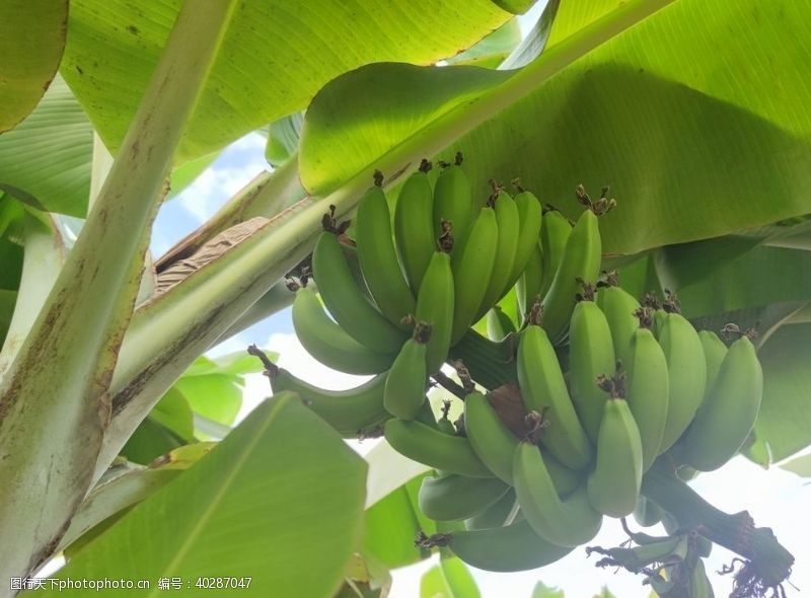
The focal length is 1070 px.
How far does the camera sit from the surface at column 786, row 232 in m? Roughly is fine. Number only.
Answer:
1.38
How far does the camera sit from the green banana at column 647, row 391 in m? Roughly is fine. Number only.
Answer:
1.06
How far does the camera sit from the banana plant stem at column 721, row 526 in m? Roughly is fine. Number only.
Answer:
1.08
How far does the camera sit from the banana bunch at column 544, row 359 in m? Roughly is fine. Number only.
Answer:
1.09
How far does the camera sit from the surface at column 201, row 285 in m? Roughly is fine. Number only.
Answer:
1.17
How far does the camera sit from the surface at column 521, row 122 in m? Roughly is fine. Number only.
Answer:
1.41
